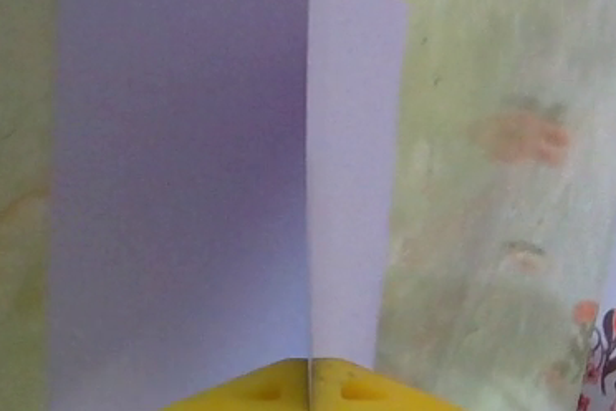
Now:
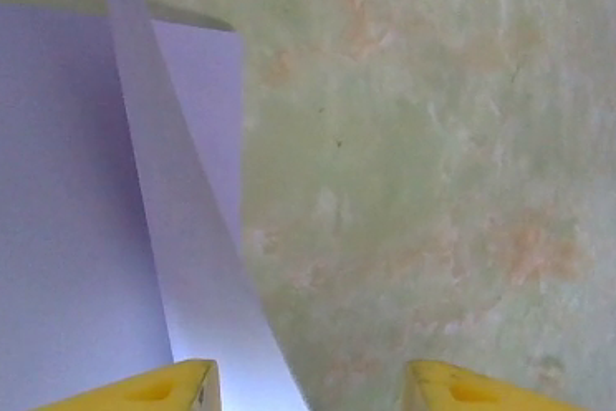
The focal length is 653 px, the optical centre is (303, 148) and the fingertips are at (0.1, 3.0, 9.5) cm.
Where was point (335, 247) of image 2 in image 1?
[423, 208]
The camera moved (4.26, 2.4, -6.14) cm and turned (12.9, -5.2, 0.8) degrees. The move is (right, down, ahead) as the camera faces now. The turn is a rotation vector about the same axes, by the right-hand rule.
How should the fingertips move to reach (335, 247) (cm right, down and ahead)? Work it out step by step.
In image 1: (423, 208)
Lens distortion: small
Without the rotation = (423, 208) rotated by (-12.9, 5.2, -0.8) degrees = (495, 363)
Disparity in x = 495 - 335 = 160 px
Pixels from centre = 495 - 303 = 192 px
Depth = (focal length * move right - pixels from centre * move ahead) / disparity = (653 * 4.26 - 192 * (-6.14)) / 160 = (2781.78 - (-1178.88)) / 160 = 3960.66 / 160 = 24.8 cm
Right of the camera = (x - centre x) * depth / focal length = (335 - 303) * 24.8 / 653 = 1.2 cm
Down from the camera = (y - centre y) * depth / focal length = (247 - 148) * 24.8 / 653 = 3.8 cm
Offset = (right, down, depth) - fingertips = (1.2, 3.8, 24.8) - (0.1, 3.0, 9.5) = (1.1, 0.8, 15.3) cm
Would closing now pinch that exact spot? no
